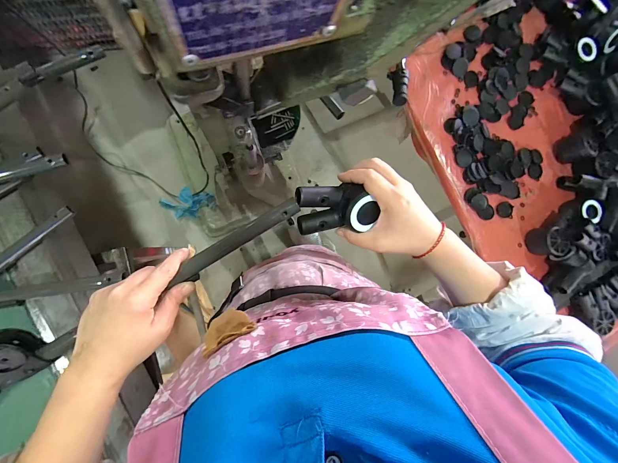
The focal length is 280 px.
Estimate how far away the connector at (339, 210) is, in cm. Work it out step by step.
Edges: (297, 218), (380, 213)
Actual size ≈ 9.7 cm
Size in the image = √((380 − 297)² + (218 − 213)²) = 83 px
Distance = focal length × actual size ÷ size in the image = 280 × 9.7 ÷ 83 = 32.7 cm
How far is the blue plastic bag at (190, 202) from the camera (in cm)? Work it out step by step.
Edges: (159, 203), (215, 198)
Actual size ≈ 23.8 cm
Size in the image = √((215 − 159)² + (203 − 198)²) = 56 px
Distance = focal length × actual size ÷ size in the image = 280 × 23.8 ÷ 56 = 119.0 cm
